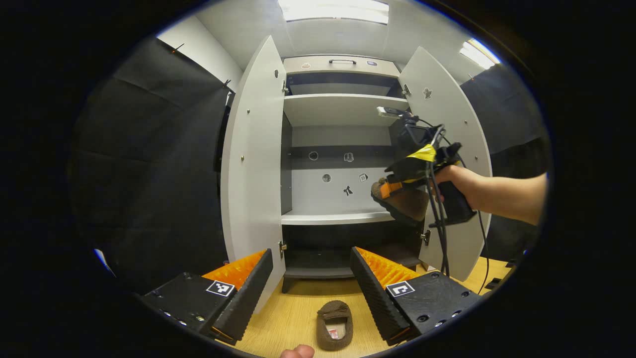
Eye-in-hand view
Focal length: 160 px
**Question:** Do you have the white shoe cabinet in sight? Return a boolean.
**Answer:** True

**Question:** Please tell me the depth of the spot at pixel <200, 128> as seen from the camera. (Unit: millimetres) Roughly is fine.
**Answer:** 679

